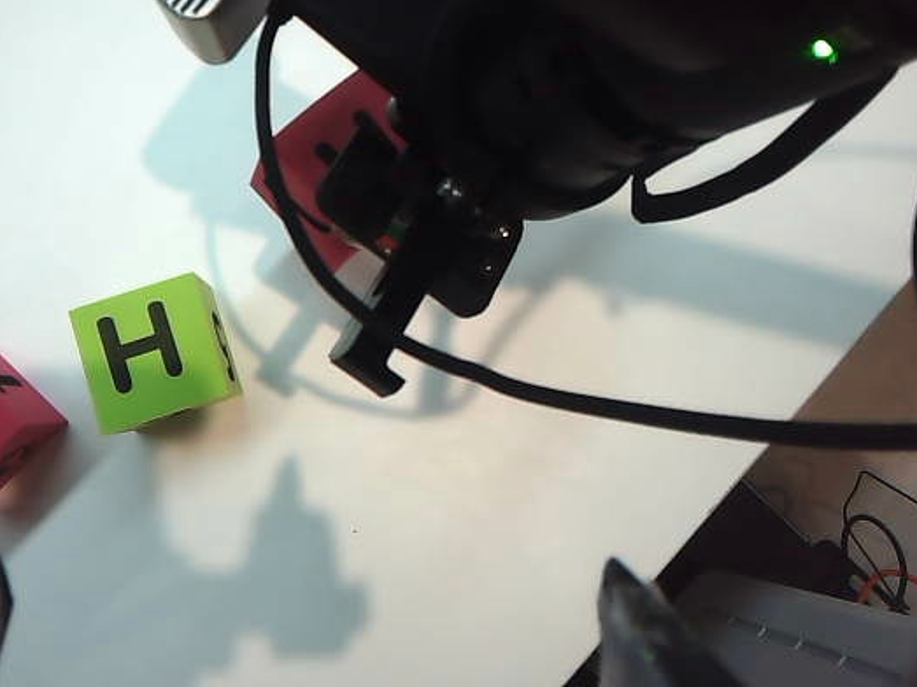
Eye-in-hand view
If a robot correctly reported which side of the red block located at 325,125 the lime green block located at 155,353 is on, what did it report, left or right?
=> Left.
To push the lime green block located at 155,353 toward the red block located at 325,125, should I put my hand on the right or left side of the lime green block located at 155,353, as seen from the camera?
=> Left.
